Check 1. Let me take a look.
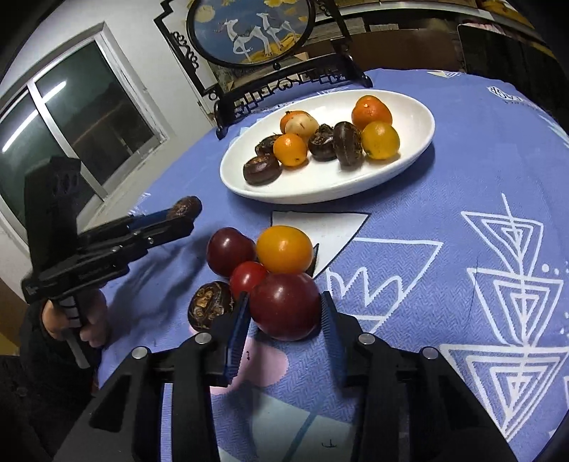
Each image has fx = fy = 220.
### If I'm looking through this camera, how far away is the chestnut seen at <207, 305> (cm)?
~13.7 centimeters

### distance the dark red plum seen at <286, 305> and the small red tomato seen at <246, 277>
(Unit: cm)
~4.2 centimeters

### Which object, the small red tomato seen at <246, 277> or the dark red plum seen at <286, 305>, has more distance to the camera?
the small red tomato

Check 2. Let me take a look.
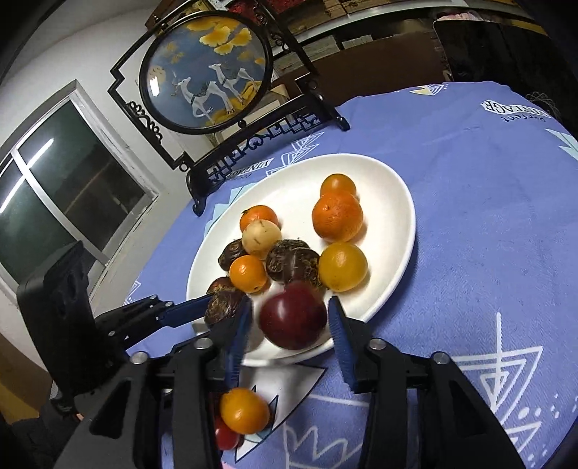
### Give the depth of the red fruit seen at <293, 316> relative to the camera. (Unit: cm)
~12.0 centimeters

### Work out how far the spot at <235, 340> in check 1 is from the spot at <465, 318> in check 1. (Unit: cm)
~12.2 centimeters

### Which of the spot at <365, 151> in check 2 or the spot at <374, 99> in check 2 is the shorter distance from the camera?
the spot at <365, 151> in check 2

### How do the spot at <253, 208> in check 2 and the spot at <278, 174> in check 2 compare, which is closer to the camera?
the spot at <253, 208> in check 2

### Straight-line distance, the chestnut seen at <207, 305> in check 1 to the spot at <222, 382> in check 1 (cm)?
~7.8 centimeters

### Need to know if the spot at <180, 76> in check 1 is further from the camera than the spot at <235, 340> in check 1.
yes

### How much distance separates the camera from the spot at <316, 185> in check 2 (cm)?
~27.7 centimeters

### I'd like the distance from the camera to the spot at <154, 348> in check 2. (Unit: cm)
~25.6 centimeters

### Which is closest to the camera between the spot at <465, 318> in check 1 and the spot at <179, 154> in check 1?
the spot at <465, 318> in check 1

